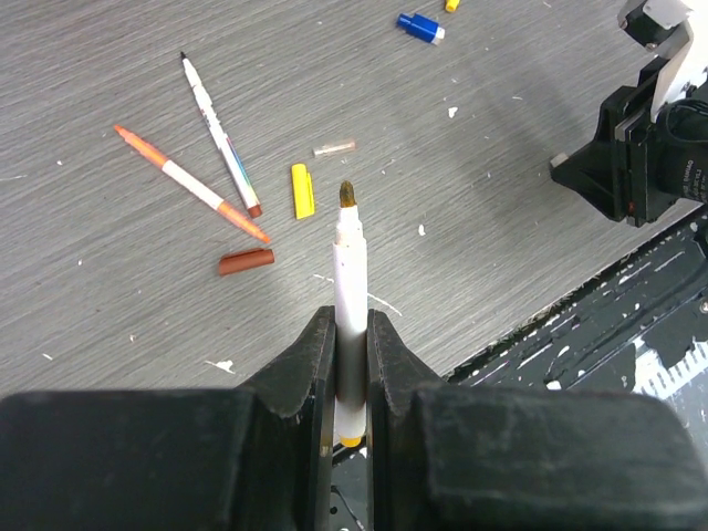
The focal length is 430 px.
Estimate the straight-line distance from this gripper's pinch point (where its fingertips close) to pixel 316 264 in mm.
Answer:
197

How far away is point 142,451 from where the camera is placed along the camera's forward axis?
0.032 m

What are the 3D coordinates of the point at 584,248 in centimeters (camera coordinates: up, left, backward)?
(1.7, -21.1, -39.4)

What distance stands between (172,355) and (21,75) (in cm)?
22.6

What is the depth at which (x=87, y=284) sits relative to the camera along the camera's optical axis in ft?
1.013

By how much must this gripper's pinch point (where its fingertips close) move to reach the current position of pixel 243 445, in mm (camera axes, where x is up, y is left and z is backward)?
(-1, 9, 107)

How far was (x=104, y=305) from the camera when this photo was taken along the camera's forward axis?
0.311m

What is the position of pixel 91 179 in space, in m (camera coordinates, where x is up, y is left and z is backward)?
(0.063, 0.191, -0.311)

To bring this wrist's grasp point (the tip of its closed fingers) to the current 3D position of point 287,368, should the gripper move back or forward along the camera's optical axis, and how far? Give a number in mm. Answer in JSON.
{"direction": "back", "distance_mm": 59}

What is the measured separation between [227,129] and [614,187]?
289 mm

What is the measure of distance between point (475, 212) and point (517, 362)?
0.135m

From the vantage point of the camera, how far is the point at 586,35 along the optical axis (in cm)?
40.1

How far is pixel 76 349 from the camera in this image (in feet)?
1.004

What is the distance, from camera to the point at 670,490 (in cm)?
3.0

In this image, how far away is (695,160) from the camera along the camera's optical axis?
0.255m

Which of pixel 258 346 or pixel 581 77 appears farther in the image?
pixel 581 77

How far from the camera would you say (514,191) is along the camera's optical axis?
38.1cm

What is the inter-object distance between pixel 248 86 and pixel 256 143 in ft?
0.147

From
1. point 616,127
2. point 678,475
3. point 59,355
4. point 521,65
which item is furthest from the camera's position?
point 521,65

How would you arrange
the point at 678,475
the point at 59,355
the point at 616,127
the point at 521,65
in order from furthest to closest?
the point at 521,65
the point at 59,355
the point at 616,127
the point at 678,475

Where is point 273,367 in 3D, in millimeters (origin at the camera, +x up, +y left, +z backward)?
(-21, 17, -92)

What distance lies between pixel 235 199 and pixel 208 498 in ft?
1.034

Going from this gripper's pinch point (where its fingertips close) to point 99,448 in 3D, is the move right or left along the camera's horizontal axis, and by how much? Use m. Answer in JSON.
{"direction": "left", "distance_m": 0.017}

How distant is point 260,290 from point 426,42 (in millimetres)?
251

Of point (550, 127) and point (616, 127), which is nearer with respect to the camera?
point (616, 127)

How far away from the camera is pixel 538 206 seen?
1.264ft

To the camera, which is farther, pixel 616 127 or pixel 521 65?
pixel 521 65
